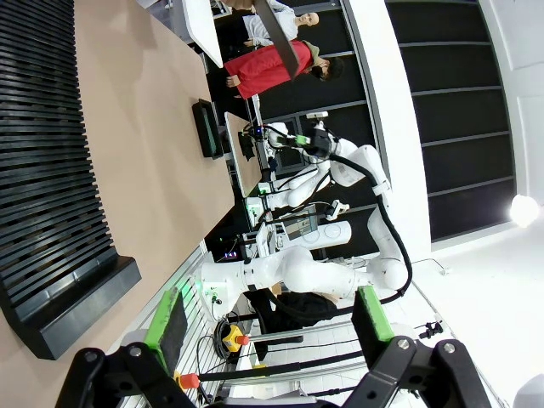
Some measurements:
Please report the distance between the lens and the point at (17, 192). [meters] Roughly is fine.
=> About 0.20 m.
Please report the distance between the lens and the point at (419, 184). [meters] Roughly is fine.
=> About 4.67 m.
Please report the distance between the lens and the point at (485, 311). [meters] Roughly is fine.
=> About 3.02 m.
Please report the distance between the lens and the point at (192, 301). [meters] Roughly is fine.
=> About 0.91 m.
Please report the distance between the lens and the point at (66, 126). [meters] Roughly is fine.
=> About 0.29 m.
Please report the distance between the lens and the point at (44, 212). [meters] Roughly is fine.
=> About 0.24 m.
